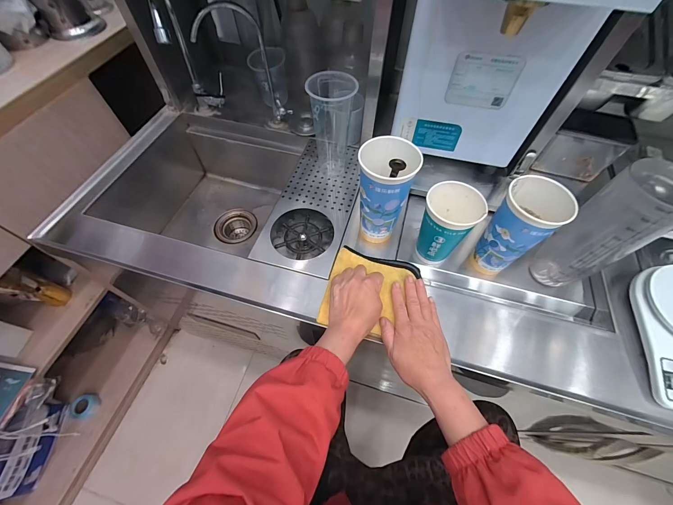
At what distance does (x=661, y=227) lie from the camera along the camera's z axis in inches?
12.94

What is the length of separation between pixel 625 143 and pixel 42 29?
4.022 ft

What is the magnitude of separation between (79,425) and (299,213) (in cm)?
103.3

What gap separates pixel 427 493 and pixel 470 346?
54.8cm

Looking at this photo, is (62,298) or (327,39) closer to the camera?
(327,39)

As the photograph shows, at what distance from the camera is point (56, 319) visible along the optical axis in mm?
763

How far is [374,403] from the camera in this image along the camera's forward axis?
1.006 meters

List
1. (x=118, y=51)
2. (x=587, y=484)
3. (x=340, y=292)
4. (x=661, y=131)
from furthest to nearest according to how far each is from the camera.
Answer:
(x=587, y=484) → (x=661, y=131) → (x=118, y=51) → (x=340, y=292)

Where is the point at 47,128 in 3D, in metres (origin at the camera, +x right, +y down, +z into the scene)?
(-0.591, -0.254, 0.578)

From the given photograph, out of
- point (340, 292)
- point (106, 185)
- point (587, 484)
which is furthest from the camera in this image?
point (587, 484)

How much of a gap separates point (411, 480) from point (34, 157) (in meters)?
0.913

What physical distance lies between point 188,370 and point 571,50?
1.330 metres

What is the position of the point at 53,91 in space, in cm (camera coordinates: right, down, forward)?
(-56.9, -32.4, 56.9)

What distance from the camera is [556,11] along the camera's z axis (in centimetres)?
37.2

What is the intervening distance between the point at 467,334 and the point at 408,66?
75.6 centimetres

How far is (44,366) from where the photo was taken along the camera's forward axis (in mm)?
717

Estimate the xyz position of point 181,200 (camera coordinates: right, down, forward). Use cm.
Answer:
(-43.9, -14.7, 79.8)

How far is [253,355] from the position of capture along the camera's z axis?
1.101m

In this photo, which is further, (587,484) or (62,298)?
(587,484)

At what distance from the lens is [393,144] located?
413 millimetres

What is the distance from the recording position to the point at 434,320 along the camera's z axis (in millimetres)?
418

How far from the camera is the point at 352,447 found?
3.141 feet
